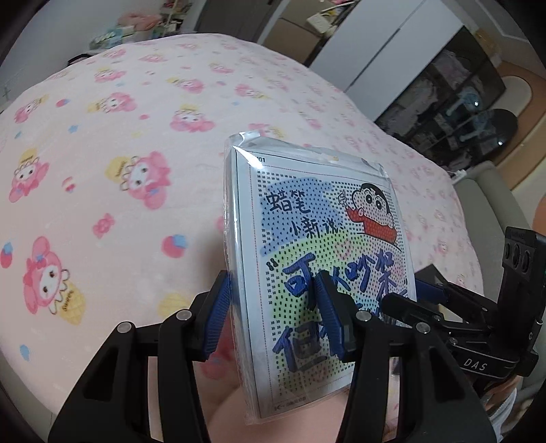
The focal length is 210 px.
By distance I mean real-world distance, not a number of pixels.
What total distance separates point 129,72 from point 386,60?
182.9 cm

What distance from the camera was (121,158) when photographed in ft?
0.718

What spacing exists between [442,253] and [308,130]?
689 millimetres

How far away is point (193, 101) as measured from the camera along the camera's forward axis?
349 mm

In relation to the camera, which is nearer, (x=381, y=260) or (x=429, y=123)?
(x=381, y=260)

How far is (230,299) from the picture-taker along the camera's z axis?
3.90 inches

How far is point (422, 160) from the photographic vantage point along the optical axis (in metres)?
1.009

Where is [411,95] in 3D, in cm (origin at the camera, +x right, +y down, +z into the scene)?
(125.2, -114.4, 131.8)

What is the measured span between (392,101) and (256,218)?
2.006 m

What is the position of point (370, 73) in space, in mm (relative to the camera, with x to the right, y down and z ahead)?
(838, -1265, 1298)

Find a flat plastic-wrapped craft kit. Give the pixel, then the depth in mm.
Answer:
(321, 239), 122 mm

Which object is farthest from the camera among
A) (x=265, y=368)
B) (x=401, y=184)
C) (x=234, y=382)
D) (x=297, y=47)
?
(x=297, y=47)

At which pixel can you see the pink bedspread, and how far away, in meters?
(119, 170), 0.211 meters

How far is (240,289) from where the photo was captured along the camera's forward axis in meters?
0.095

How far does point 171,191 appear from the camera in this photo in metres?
0.241

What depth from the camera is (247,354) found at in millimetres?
87

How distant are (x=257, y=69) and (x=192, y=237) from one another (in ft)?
2.219

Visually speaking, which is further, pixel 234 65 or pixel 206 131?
pixel 234 65

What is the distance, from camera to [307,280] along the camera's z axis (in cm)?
11.1
